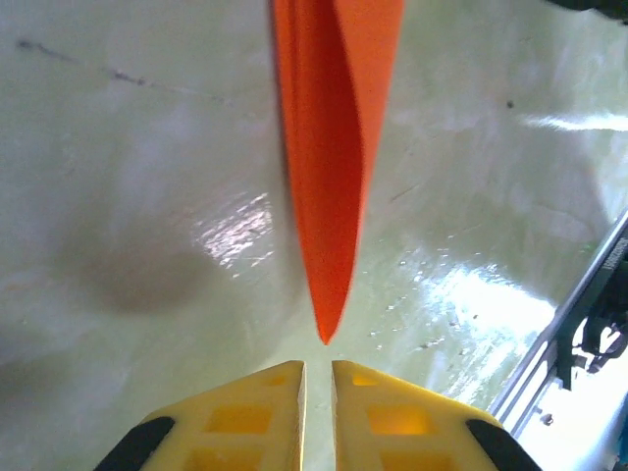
Which of these two is further from the camera: point <194, 386>, point <452, 92>? Tell me briefly. Point <452, 92>, I'd say.
Which of these two is further from the camera: point <144, 52>, point <310, 370>? Tell me briefly. Point <310, 370>, I'd say.
Which of these two is further from the camera: point <330, 198>, point <613, 315>? Tell me briefly. Point <613, 315>, I'd say.
